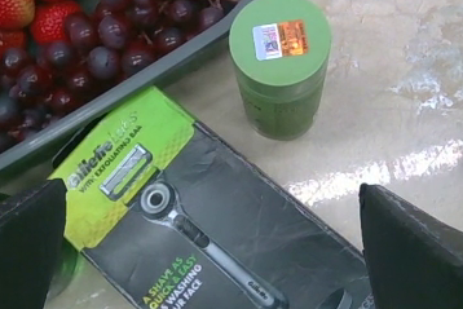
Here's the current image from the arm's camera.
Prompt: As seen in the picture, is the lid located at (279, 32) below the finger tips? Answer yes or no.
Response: No.

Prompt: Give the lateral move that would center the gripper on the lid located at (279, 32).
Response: Roughly 0.029 m right for the lid located at (279, 32).

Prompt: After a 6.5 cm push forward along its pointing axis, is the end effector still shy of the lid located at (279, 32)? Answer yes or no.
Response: Yes.

